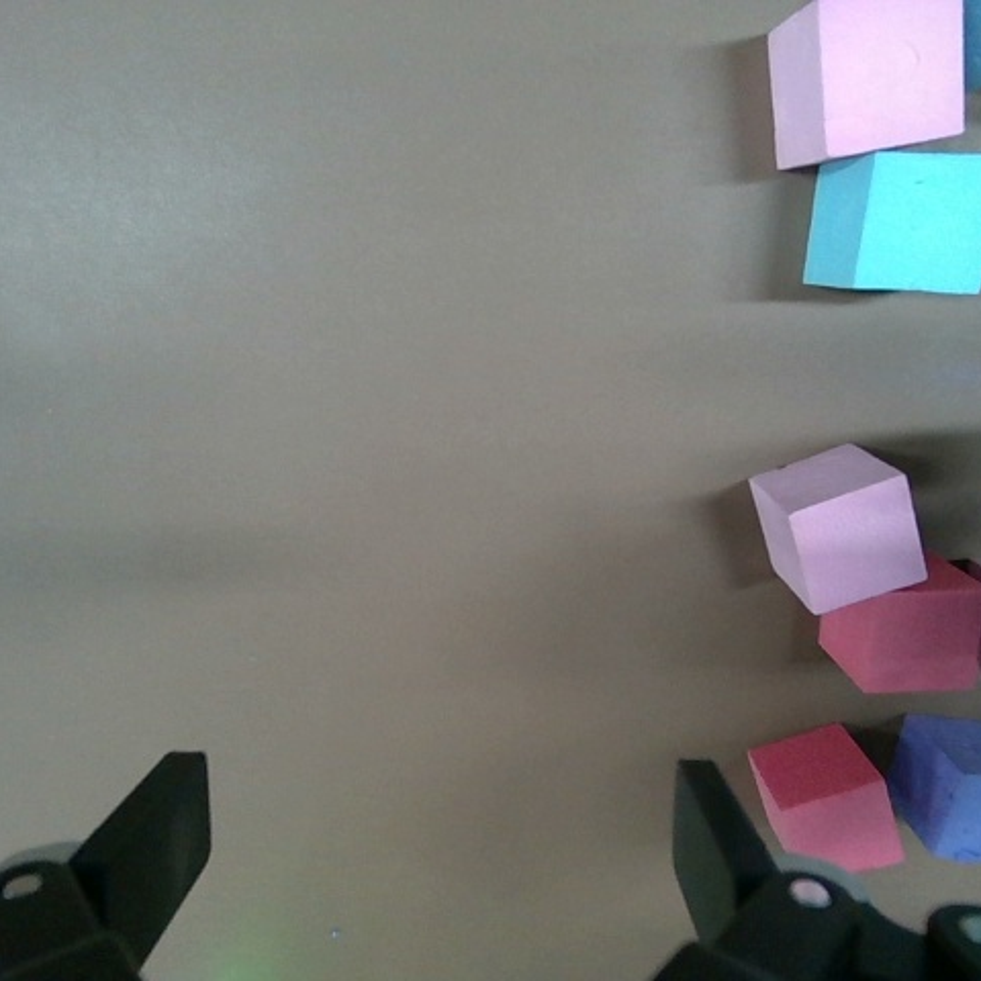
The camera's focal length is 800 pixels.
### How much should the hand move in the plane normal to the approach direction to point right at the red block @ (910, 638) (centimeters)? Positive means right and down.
[22.8, 3.2]

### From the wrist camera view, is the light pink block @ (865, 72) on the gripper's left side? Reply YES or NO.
NO

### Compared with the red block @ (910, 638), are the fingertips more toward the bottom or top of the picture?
bottom

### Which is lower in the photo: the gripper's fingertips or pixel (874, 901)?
pixel (874, 901)

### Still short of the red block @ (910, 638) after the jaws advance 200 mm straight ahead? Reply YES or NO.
YES

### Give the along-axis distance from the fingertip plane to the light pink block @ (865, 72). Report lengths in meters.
0.190

